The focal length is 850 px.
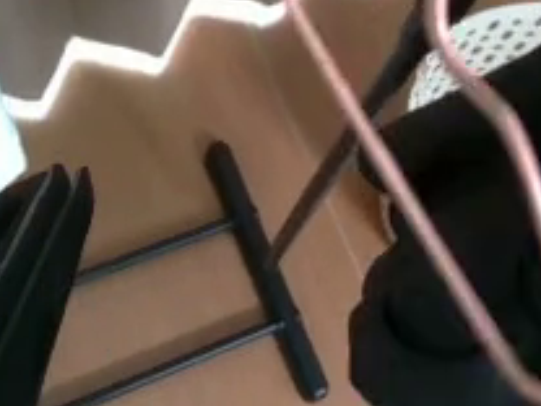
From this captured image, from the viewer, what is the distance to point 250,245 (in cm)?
124.0

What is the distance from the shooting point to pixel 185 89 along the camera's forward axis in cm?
133.8

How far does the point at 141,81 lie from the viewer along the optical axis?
52.41 inches

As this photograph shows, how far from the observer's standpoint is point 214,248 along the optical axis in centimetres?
126.0

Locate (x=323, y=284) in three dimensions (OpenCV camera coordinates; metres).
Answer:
(0.084, 0.121, 1.273)

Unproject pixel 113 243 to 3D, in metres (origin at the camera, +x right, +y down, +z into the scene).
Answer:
(-0.221, 0.057, 1.242)

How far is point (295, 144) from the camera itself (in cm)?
133.9

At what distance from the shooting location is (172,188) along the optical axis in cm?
128.2

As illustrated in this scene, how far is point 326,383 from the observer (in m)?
1.20

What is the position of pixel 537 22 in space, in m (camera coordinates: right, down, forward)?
(0.396, -0.268, 1.231)

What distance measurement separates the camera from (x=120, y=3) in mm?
1204

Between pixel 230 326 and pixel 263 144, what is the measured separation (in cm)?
29.2

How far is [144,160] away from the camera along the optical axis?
1.29 metres
